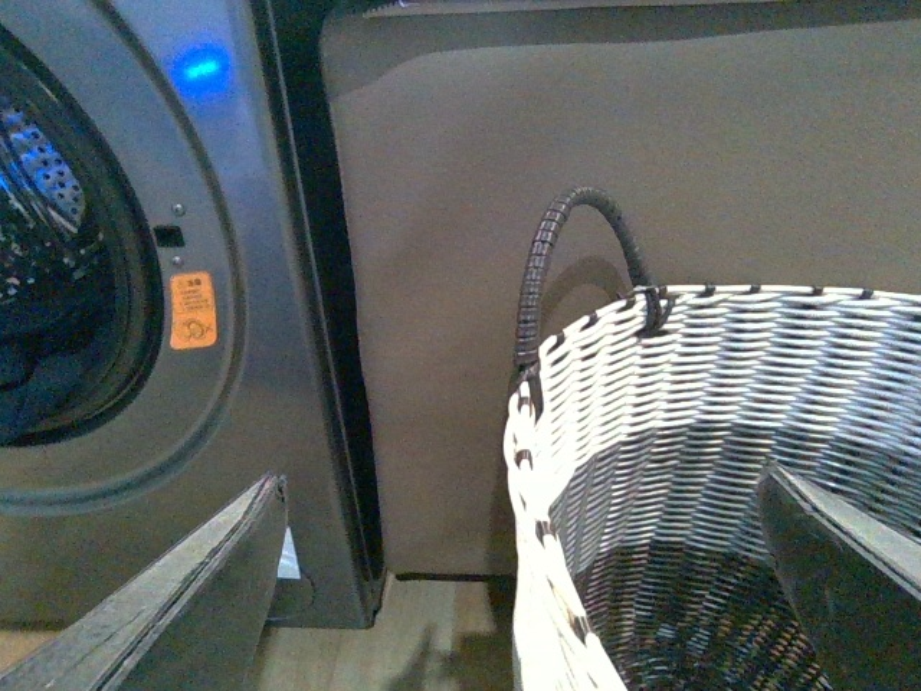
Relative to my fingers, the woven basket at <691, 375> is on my right.
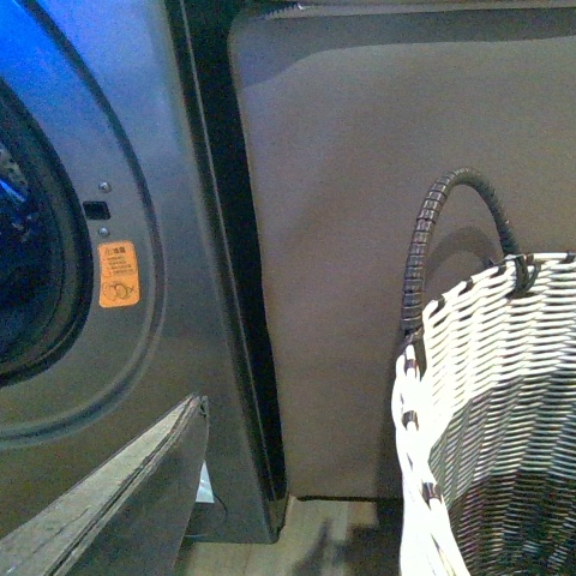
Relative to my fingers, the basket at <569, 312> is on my right.
